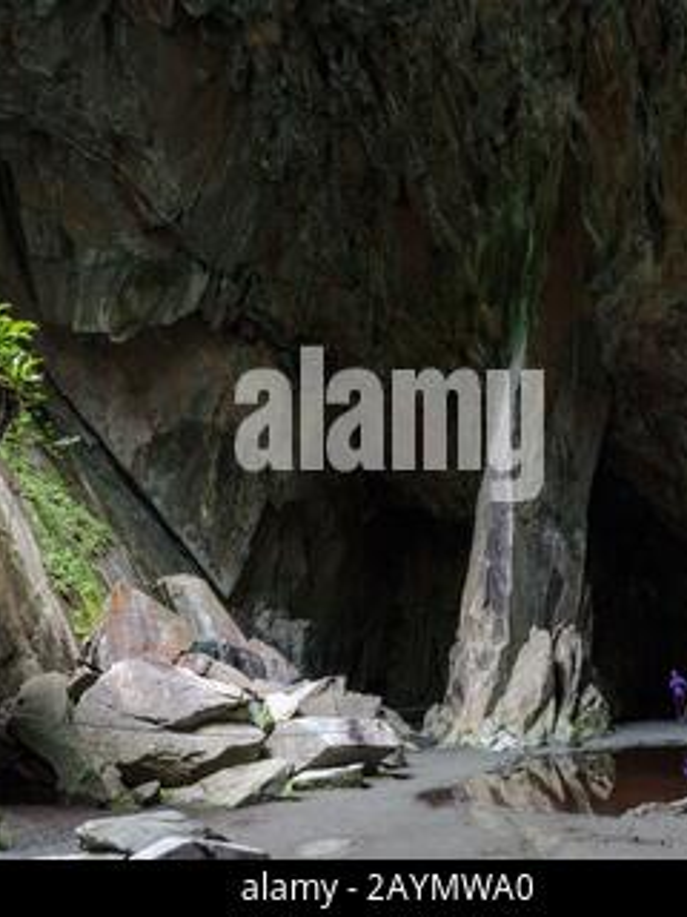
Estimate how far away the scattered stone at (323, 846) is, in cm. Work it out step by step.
Opposite edges: (296, 849), (351, 849)
Real size ≈ 33.6 cm
Size in pixels = 351 − 296 = 55 px
Focal length ≈ 1080 px
Depth = focal length × real size / size in pixels = 1080 × 33.6 / 55 = 659.8 cm
